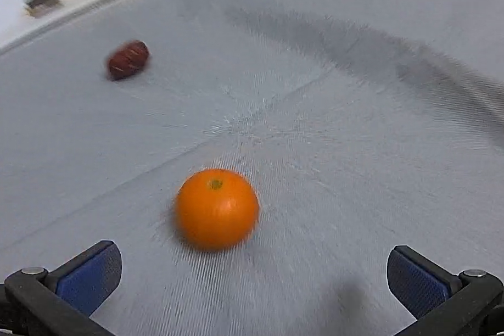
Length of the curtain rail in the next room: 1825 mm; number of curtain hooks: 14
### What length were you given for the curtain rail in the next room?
1825 mm

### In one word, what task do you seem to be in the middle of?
Grasping

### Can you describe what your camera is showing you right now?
I see a small round orange fruit resting on a greyish, fabric-like surface with some creases. Farther back, toward the upper left, there is a dark reddish-brown, wrinkled oval object. The two tips of my gripper, with blue pads, are visible at the lower left and lower right.

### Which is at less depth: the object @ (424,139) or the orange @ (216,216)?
the orange

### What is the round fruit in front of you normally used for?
Eating

